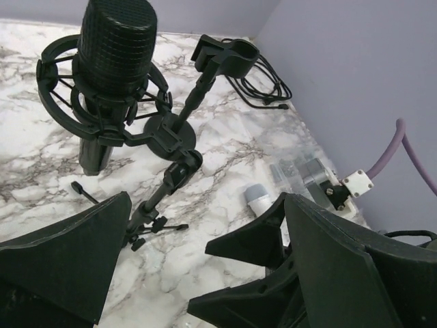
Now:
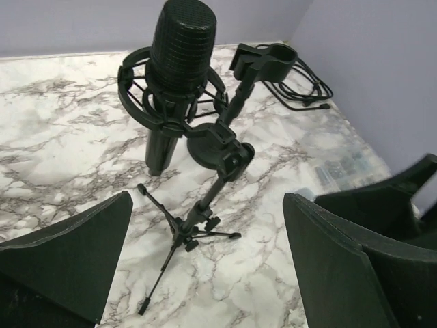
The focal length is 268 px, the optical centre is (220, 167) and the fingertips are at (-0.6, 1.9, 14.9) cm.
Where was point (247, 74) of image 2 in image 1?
[208, 66]
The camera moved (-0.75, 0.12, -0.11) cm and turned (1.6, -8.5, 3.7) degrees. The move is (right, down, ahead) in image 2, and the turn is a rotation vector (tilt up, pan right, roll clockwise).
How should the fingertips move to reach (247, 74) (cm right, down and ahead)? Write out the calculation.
Same point in image 1: (208, 66)
Lens distortion: small
With the camera's turn undone = (208, 66) rotated by (-1.6, 8.5, -3.7) degrees = (242, 74)
Parallax in x = 242 − 247 = -5 px, too small to triangulate
Estimated depth ≈ 36.2 cm
Right of the camera = (x − centre x) × depth / focal length = (247 − 220) × 36.2 / 268 = 3.6 cm
Down from the camera = (y − centre y) × depth / focal length = (74 − 167) × 36.2 / 268 = -12.6 cm
Offset = (right, down, depth) − fingertips = (3.6, -12.6, 36.2) − (-0.6, 1.9, 14.9) = (4.2, -14.5, 21.3) cm
Would the fingertips close on that exact spot? no
